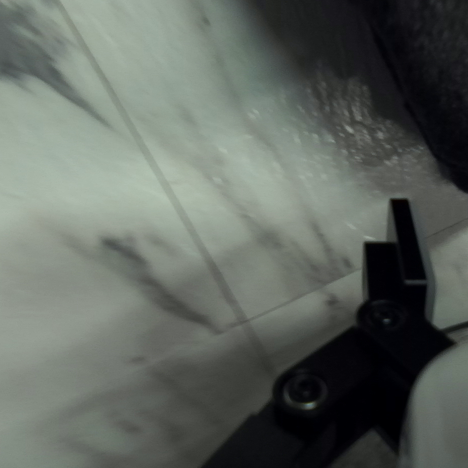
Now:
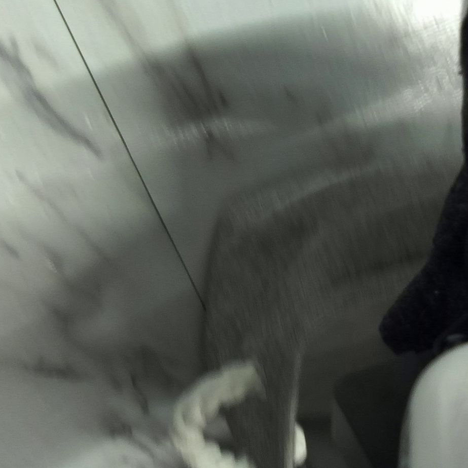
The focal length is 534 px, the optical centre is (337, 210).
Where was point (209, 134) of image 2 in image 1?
[331, 297]
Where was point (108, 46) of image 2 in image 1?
[225, 228]
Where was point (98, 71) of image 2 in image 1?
[214, 254]
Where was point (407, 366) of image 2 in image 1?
on the gripper
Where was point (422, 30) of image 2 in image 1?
out of view
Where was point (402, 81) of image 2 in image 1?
out of view
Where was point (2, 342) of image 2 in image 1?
out of view
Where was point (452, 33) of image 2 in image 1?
out of view
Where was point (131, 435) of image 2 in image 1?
out of view
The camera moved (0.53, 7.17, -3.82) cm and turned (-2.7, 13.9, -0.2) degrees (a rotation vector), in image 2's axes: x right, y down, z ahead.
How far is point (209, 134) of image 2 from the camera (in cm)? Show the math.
Same point in image 1: (331, 297)
Lens distortion: small
With the camera's turn undone = (331, 297) rotated by (2.7, -13.9, 0.2) degrees = (199, 273)
Parallax in y = 273 - 134 = 139 px
Pixels from centre = 273 - 210 = 63 px
Depth = (focal length * move down - pixels from centre * move ahead) / parallax = (534 * 7.17 - 63 * (-3.82)) / 139 = (3828.78 - (-240.66)) / 139 = 4069.44 / 139 = 29.3 cm
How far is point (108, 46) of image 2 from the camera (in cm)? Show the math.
Same point in image 1: (225, 228)
Lens distortion: small
With the camera's turn undone = (225, 228) rotated by (2.7, -13.9, 0.2) degrees = (80, 203)
Parallax in y = 203 - 46 = 157 px
Pixels from centre = 203 - 210 = -7 px
Depth = (focal length * move down - pixels from centre * move ahead) / parallax = (534 * 7.17 - (-7) * (-3.82)) / 157 = (3828.78 - 26.74) / 157 = 3802.04 / 157 = 24.2 cm
